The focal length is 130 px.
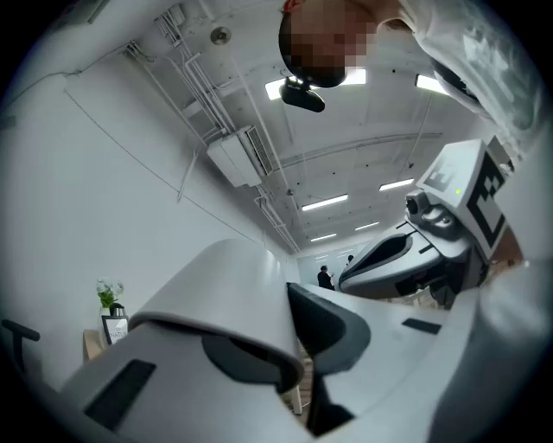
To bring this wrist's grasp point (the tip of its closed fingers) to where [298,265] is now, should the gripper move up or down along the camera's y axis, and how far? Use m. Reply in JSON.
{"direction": "down", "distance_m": 2.030}

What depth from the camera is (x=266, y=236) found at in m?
3.836

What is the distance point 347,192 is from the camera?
4.124m

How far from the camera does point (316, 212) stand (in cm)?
509.9

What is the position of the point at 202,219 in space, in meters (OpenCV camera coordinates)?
(-1.022, -0.030, 1.627)

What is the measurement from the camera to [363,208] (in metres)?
5.069

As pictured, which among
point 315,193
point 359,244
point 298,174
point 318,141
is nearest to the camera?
point 318,141

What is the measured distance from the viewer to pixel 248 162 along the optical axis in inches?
76.41

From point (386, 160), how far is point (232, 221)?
14.208 ft

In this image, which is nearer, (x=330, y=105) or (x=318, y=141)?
(x=330, y=105)

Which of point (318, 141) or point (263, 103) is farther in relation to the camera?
point (318, 141)

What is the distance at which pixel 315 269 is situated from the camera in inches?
223.00

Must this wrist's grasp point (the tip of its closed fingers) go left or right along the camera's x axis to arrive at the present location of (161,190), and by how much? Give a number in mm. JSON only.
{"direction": "left", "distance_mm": 1231}

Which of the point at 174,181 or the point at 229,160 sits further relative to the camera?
the point at 229,160

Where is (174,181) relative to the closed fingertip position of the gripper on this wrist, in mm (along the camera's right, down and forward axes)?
(-1230, -528, 1153)

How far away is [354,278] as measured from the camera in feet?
0.425

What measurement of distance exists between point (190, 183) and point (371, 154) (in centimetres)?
397.7

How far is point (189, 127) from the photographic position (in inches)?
55.88

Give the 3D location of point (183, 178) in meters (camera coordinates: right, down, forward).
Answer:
(-1.208, -0.550, 1.416)

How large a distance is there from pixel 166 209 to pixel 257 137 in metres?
1.571

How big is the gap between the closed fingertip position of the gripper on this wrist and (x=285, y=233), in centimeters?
421.2

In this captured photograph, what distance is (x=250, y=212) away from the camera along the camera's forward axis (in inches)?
126.62

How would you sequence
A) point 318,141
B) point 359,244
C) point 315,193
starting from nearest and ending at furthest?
point 318,141
point 315,193
point 359,244

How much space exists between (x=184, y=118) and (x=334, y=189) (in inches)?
162.90

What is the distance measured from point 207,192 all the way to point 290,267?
435.3 centimetres

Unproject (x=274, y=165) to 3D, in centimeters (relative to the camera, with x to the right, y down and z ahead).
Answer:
(-8.1, -123.5, 275.0)

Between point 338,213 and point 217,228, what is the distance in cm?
492.3
